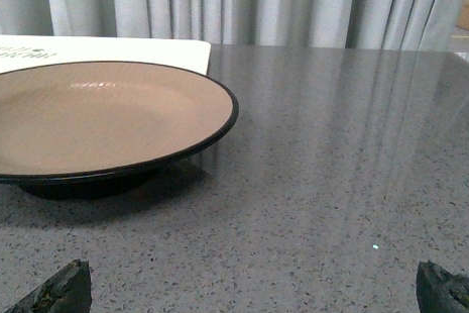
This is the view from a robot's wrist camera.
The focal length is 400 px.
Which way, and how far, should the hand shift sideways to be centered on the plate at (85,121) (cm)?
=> 11.3 cm to the left
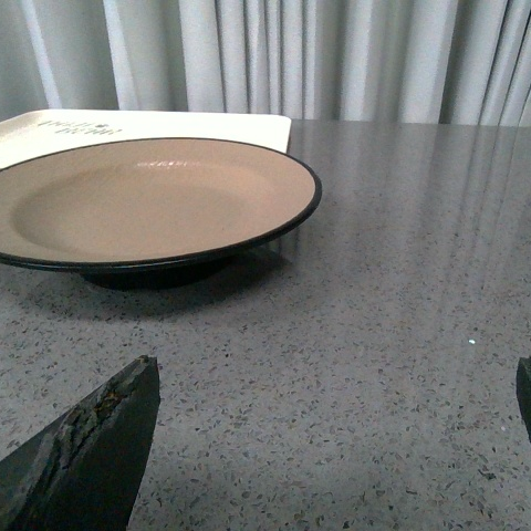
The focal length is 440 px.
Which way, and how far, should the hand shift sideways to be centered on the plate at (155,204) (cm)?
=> 11.1 cm to the left
